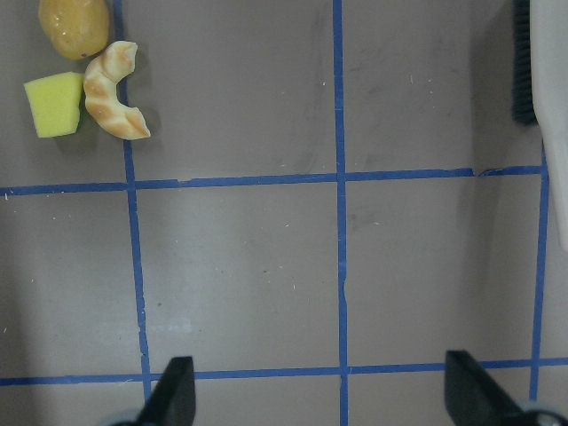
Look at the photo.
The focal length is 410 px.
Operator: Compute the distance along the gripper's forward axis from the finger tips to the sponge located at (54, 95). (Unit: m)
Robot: The sponge located at (54, 95) is 0.297 m ahead.
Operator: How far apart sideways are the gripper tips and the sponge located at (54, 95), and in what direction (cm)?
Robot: 26.3 cm left or so.
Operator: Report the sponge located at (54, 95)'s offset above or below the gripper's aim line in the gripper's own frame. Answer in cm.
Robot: Go 15.6 cm up.
